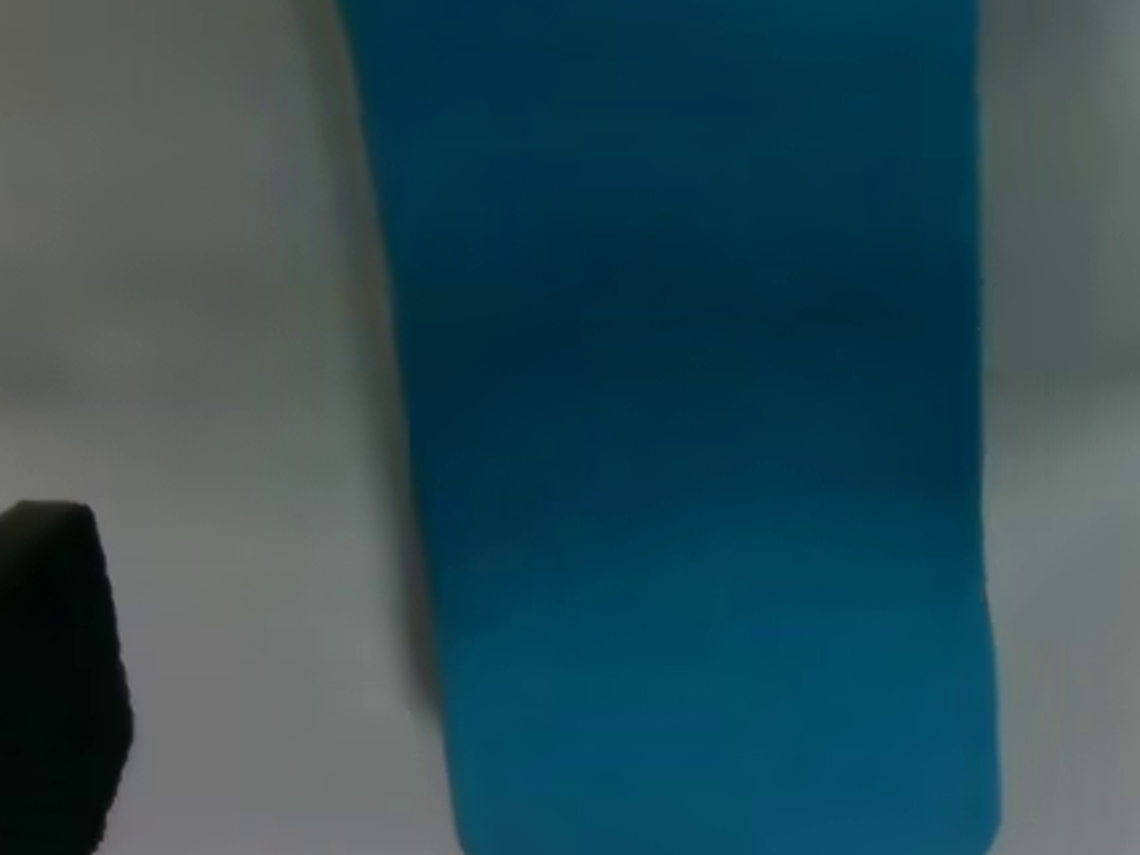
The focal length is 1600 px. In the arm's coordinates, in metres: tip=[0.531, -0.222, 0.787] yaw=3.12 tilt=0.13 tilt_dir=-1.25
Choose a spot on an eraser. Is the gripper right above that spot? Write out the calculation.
Eraser: pixel (672, 267)
Going straight down, the gripper lands at: (808, 562)
Offset right in the picture ≈ -0.012 m
Offset up in the picture ≈ 0.027 m
Picture right, in the arm's axes = (cos(yaw), sin(yaw)) = (cos(3.12), sin(3.12)) = (-1.000, 0.022)
Picture up, in the arm's axes = (-sin(yaw), cos(yaw)) = (-0.022, -1.000)
Move = offset right · picture right + offset up · picture up = -0.012 · (-1.000, 0.022) + 0.027 · (-0.022, -1.000) = (0.011, -0.027) m
Target = tip + move = (0.531, -0.222) + (0.011, -0.027) = (0.542, -0.249) m
Length of the move = √(0.011² + (-0.027)²) = 0.029 m
Lined up (within 0.02 m)? 0.029 ≥ 0.02, so no
